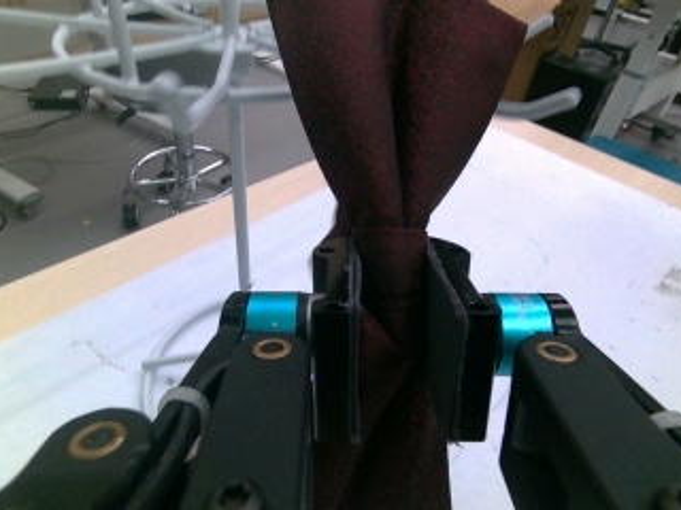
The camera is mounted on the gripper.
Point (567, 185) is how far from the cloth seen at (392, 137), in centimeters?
48.9cm

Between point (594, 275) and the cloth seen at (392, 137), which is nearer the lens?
The cloth seen at (392, 137)

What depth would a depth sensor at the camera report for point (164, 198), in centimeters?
143.5cm

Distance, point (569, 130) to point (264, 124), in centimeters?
134.5cm

